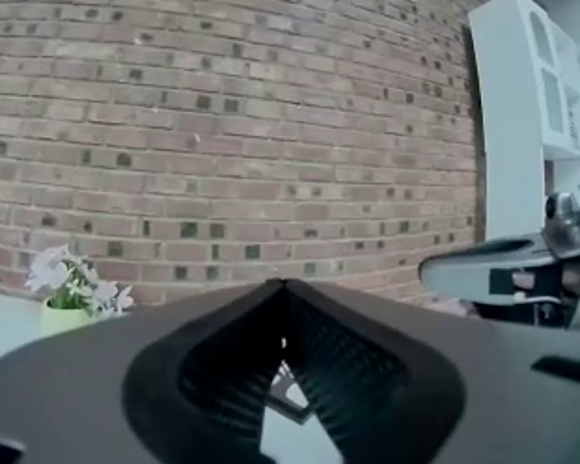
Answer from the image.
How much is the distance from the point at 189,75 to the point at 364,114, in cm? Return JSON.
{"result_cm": 56.8}
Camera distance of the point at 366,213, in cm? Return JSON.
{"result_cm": 90.6}
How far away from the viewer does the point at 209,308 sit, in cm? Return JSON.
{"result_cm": 10.6}
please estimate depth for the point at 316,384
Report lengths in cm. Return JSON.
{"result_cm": 10.7}
